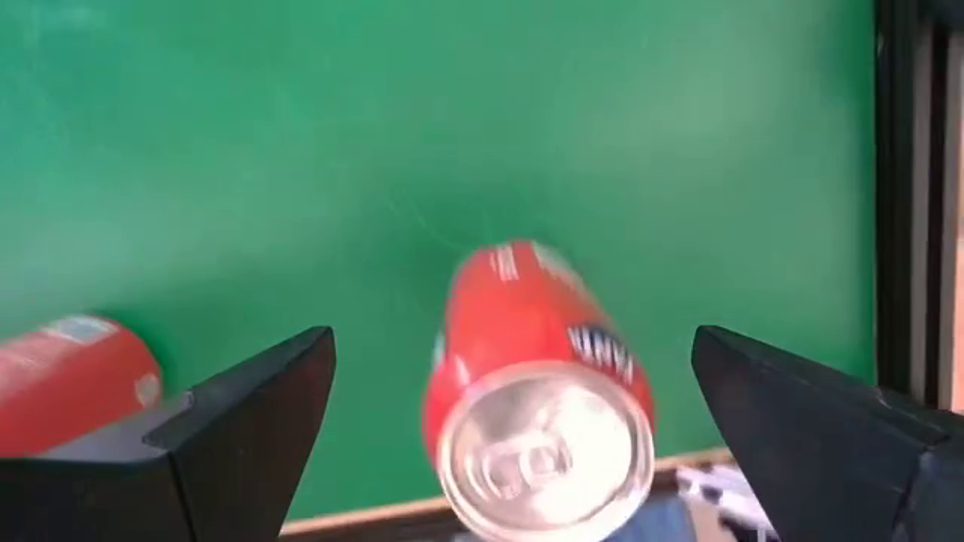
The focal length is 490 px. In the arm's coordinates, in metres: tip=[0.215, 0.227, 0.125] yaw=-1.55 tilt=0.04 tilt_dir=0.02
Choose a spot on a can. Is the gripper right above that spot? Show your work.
Can: pixel (536, 399)
Spot straight below the gripper: (520, 317)
Error right in the image ~ 0.004 m
Error up in the image ~ -0.015 m
Image right, in the arm's axes = (cos(yaw), sin(yaw)) = (cos(-1.55), sin(-1.55)) = (0.021, -1.000)
Image up, in the arm's axes = (-sin(yaw), cos(yaw)) = (1.000, 0.021)
Move = error right * image right + error up * image up = 0.004 * (0.021, -1.000) + (-0.015) * (1.000, 0.021) = (-0.015, -0.004) m
Target = tip + move = (0.215, 0.227) + (-0.015, -0.004) = (0.200, 0.223) m
Distance to move = sqrt((-0.015)**2 + (-0.004)**2) = 0.016 m
Lined up (within 0.02 m)? 0.016 < 0.02, so yes
